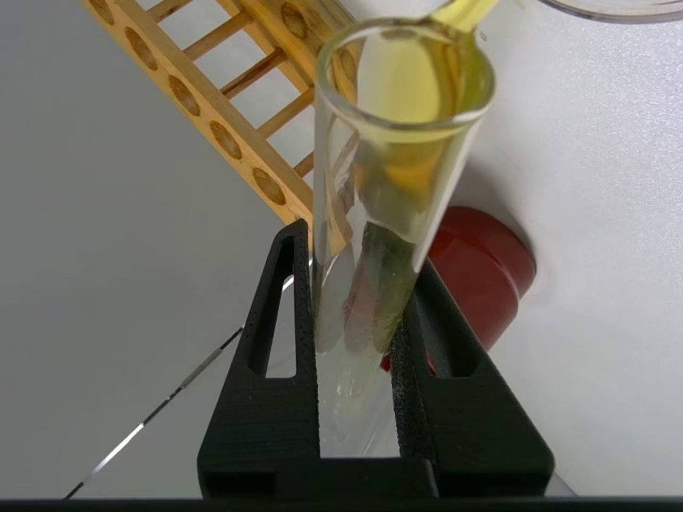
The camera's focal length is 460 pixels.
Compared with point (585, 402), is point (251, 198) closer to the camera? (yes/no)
no
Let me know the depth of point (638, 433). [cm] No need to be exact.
32 cm
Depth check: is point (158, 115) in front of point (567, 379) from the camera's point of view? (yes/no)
no
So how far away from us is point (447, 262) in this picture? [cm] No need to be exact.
25 cm
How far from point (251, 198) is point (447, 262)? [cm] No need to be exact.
24 cm
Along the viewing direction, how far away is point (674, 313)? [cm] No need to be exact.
22 cm
